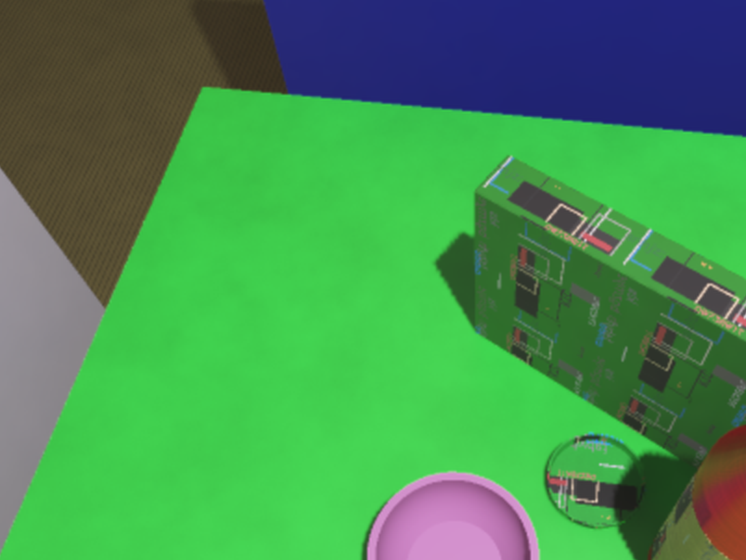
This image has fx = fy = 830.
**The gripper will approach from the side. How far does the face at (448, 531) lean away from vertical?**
88°

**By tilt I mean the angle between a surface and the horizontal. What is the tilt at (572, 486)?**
0°

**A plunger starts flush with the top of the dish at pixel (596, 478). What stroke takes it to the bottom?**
0.007 meters

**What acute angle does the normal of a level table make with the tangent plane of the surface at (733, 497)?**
24°

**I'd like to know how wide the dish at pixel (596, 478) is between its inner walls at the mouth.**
0.053 meters

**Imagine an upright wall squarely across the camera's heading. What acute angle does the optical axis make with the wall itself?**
35°

